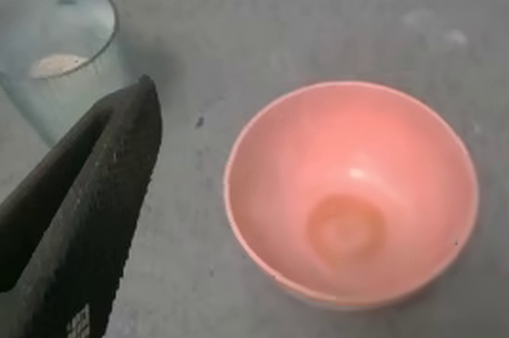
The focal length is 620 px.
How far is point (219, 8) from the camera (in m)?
0.54
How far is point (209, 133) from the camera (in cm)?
46.6
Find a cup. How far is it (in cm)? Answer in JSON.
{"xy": [56, 56], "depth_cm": 42.8}
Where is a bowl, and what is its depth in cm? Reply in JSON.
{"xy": [352, 192], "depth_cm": 43.2}
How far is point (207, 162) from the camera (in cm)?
45.2
